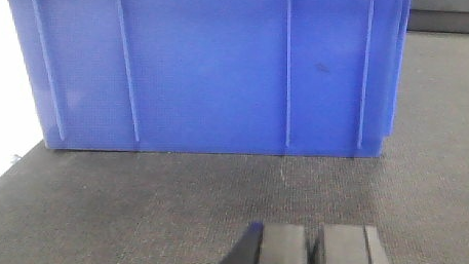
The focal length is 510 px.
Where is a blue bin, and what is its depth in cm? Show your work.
Location: (170, 40)
Edge pixels: (18, 37), (401, 47)
Apparent size = sqrt((401 - 18)**2 + (47 - 37)**2) = 383 px
Actual size ~ 31.0 cm
Depth = focal length * actual size / apparent size = 510 * 31.0 / 383 = 41.3 cm
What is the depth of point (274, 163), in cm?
45.6
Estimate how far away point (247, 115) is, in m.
0.45
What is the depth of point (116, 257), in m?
0.33
